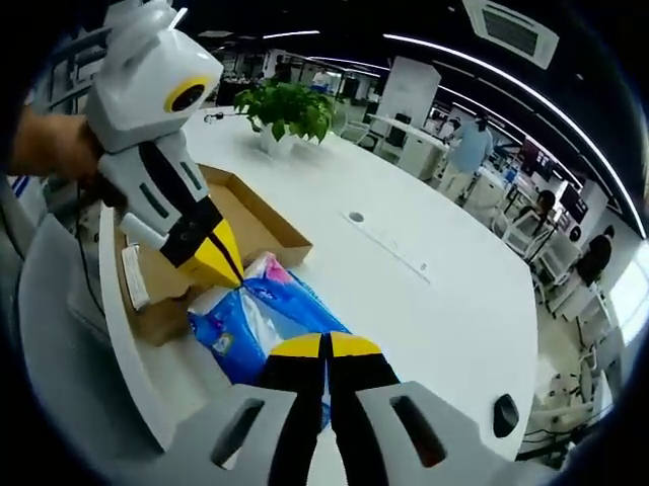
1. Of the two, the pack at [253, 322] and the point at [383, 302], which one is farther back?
The point at [383, 302].
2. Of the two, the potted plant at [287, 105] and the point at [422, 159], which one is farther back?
The point at [422, 159].
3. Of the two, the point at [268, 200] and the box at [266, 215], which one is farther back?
The point at [268, 200].
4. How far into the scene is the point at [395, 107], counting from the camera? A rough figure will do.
Around 454 cm.
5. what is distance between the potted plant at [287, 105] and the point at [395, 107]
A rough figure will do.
Around 529 cm.
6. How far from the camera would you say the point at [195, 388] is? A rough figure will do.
Around 19 cm.
